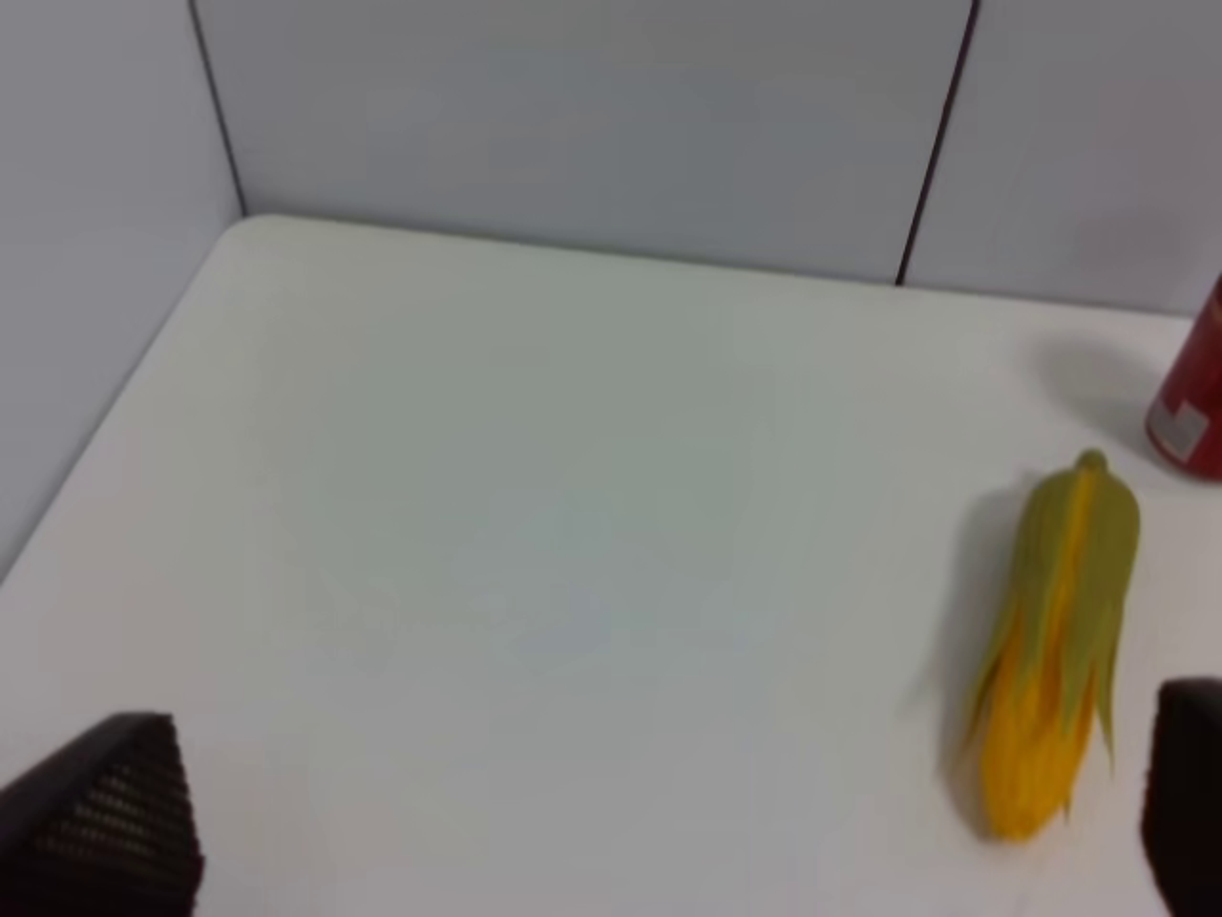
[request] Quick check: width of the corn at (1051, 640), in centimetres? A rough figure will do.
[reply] 5 cm
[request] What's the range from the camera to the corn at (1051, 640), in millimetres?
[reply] 412 mm
